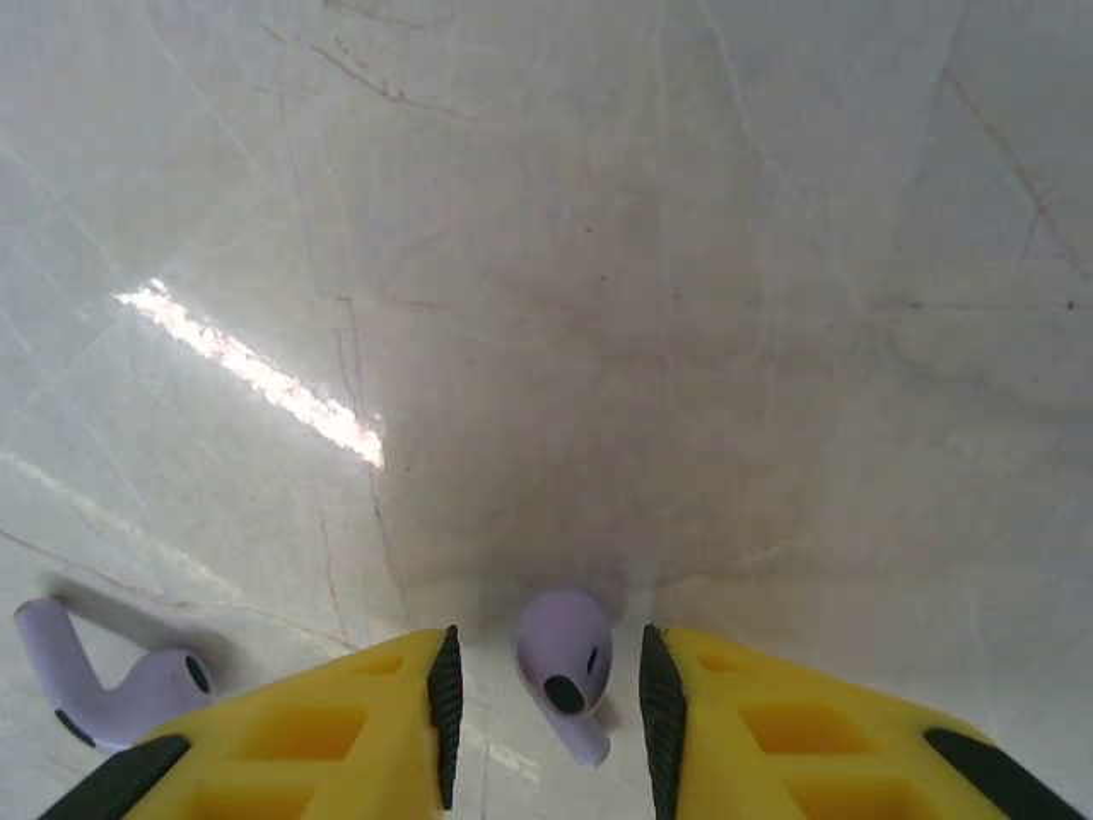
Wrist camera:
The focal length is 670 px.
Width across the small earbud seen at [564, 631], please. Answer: about 1.1cm
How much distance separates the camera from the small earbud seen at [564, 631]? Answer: about 8.8cm
